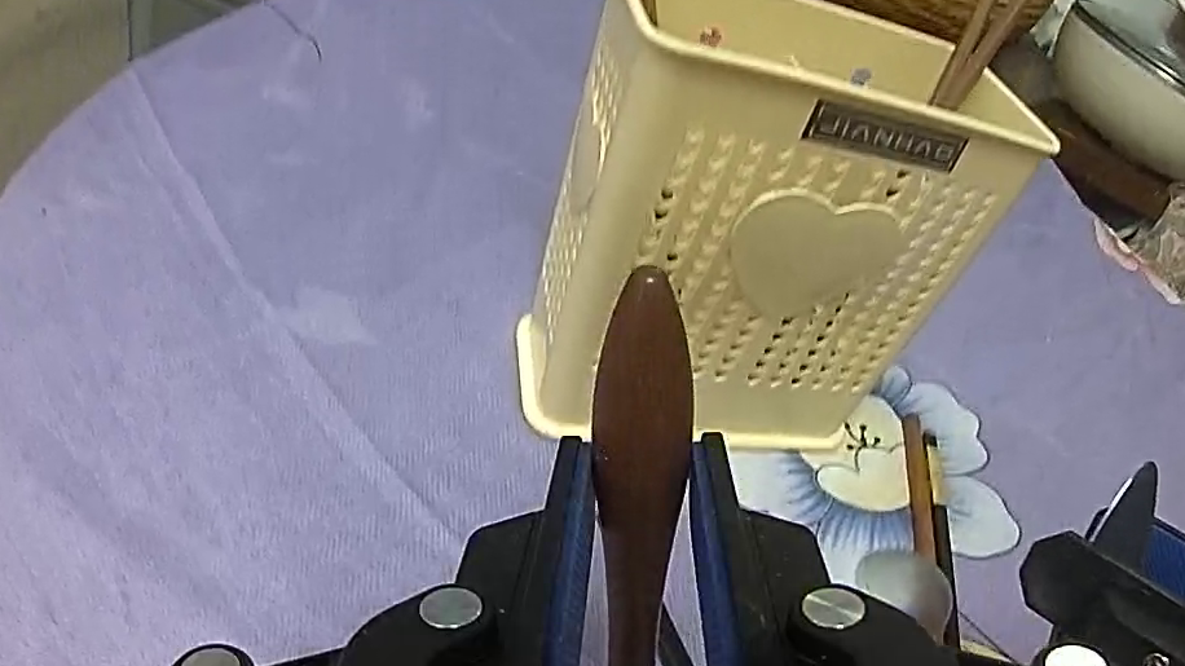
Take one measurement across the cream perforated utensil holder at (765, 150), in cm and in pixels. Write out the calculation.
Physical size ≈ 16.7 cm
Edges: (733, 444), (846, 9)
Size in pixels = √((846 - 733)² + (444 - 9)²) = 449 px
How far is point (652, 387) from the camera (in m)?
0.116
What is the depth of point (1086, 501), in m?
0.328
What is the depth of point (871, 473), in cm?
31.1
